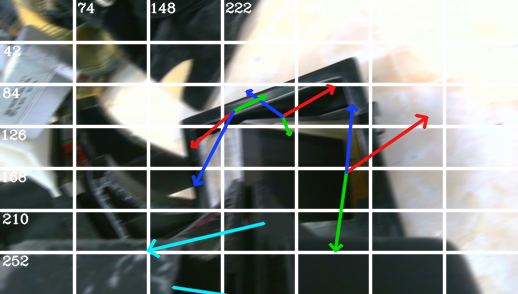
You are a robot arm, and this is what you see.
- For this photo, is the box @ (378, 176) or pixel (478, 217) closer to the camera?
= box @ (378, 176)
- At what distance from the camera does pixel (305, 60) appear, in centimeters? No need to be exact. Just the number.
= 25
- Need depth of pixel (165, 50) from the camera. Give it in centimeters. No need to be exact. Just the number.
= 29
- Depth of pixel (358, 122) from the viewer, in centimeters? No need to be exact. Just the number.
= 15
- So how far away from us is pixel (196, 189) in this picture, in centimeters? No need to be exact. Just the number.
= 20
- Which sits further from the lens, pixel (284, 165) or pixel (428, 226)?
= pixel (428, 226)
